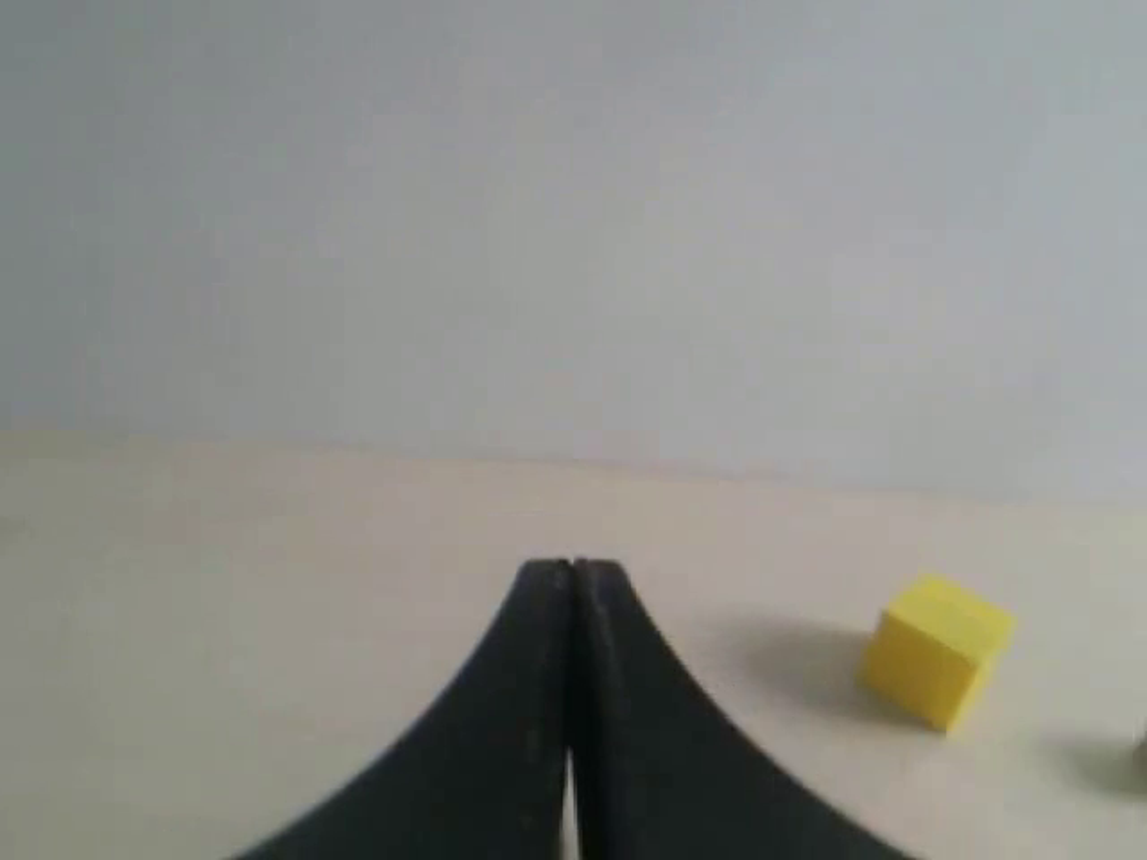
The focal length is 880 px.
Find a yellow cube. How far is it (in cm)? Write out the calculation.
Pixel: (941, 636)
Opposite edges: (901, 704), (967, 589)
Span in the image = sqrt((967 - 901)^2 + (704 - 589)^2) = 133 px
True span ≈ 7.8 cm
Distance = focal length * true span / span in the image = 880 * 7.8 / 133 = 51.6 cm
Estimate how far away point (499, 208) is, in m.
0.619
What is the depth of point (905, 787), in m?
0.473
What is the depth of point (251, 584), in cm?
55.4
